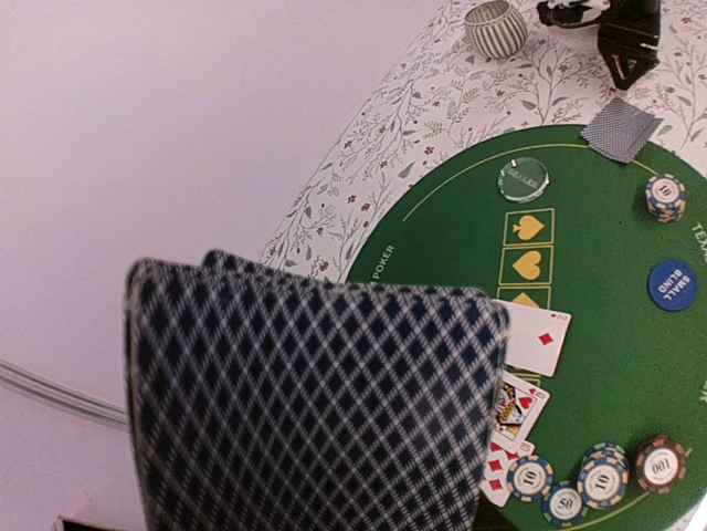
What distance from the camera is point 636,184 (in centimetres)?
30.6

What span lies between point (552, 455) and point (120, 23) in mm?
739

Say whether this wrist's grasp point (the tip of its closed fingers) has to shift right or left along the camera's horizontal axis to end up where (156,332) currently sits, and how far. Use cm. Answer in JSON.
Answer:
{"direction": "left", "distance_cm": 2.6}

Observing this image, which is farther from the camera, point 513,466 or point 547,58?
point 547,58

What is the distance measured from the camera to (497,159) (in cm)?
43.7

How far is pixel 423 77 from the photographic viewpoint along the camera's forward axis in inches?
24.76

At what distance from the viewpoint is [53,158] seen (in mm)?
415

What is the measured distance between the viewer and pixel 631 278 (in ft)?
0.909

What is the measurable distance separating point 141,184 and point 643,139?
0.674m

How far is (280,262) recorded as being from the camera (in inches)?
24.46

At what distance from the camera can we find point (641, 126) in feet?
1.052

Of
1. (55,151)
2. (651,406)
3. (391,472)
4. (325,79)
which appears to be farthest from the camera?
(325,79)

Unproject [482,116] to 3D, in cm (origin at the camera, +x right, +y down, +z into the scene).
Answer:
(18.8, -20.6, 49.1)

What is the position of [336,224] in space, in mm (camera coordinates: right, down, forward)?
(-22, -57, 577)

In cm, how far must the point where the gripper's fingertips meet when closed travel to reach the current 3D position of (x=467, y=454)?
4.7

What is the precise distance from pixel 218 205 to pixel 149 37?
30.2 cm

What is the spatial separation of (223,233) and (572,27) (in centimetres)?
60.3

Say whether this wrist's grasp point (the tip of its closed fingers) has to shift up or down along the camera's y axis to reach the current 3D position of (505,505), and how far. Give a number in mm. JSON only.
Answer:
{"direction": "down", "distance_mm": 155}

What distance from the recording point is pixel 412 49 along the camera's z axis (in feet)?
2.336

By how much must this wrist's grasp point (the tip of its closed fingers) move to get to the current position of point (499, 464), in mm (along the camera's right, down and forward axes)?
(129, 124, 183)

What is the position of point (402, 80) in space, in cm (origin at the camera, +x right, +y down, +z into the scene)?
(10.1, -34.9, 66.8)

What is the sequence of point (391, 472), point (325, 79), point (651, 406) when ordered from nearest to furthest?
1. point (391, 472)
2. point (651, 406)
3. point (325, 79)

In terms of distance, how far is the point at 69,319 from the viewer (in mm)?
485

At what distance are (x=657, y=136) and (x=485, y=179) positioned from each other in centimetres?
22.2

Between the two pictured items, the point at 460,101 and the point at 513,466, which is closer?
the point at 513,466

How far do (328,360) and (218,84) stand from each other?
607mm

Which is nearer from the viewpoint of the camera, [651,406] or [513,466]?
[651,406]
